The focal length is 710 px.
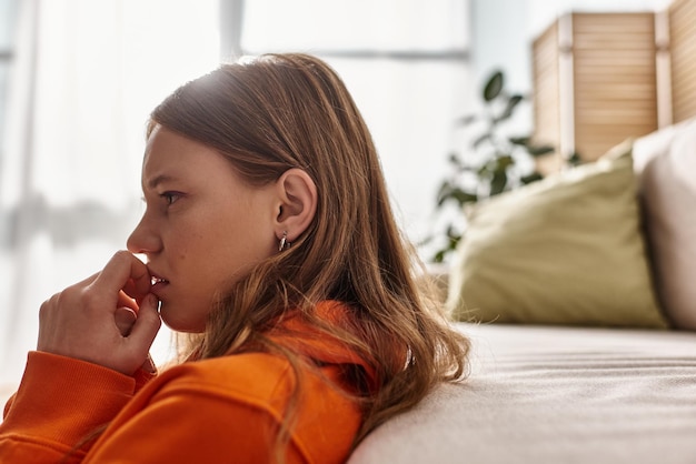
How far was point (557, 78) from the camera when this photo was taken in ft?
8.93

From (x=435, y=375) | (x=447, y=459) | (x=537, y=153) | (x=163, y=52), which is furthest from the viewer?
(x=163, y=52)

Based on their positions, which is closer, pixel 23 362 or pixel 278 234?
pixel 278 234

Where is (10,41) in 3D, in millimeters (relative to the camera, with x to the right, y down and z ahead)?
(-1464, -827, 3082)

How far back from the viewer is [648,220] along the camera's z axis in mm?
1592

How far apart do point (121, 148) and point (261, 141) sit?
2.45 m

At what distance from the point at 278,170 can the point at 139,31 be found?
8.41 feet

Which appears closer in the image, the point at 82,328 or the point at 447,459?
the point at 447,459

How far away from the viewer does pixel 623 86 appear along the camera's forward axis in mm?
2666

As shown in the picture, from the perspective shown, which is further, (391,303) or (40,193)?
(40,193)

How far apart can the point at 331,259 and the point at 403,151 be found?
2427 mm

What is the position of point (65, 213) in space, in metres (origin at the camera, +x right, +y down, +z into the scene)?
(-1.21, -0.08, 3.05)

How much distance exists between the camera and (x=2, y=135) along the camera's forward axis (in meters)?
3.05

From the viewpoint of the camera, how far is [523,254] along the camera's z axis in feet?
5.35

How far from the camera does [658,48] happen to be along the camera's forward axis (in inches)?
104

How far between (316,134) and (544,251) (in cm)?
92

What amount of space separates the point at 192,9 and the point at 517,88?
1.51 meters

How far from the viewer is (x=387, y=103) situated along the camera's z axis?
3.19 m

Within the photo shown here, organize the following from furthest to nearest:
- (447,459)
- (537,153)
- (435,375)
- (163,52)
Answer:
(163,52) > (537,153) > (435,375) > (447,459)

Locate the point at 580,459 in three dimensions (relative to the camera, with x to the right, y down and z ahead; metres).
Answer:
(0.17, 0.16, 0.51)

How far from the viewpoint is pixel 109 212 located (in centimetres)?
308

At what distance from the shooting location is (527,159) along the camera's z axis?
10.6 feet

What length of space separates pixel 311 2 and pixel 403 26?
42cm
